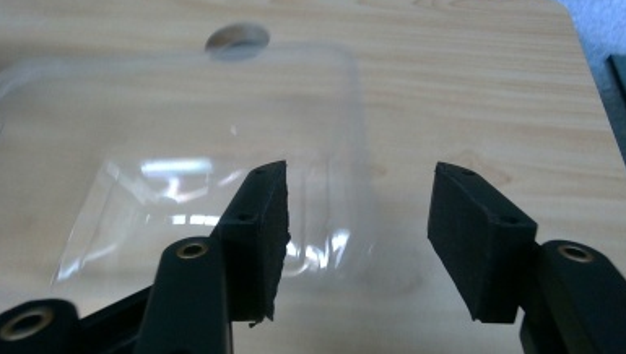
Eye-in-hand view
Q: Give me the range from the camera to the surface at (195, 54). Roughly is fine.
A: About 27 centimetres
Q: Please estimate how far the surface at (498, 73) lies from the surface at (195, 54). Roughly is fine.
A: About 22 centimetres
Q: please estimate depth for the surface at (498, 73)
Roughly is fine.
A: About 23 centimetres
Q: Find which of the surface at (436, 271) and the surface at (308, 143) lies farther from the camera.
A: The surface at (308, 143)
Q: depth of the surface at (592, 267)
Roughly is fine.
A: About 6 centimetres
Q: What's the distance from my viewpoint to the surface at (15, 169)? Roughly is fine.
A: About 22 centimetres
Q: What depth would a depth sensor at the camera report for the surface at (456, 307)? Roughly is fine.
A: About 15 centimetres
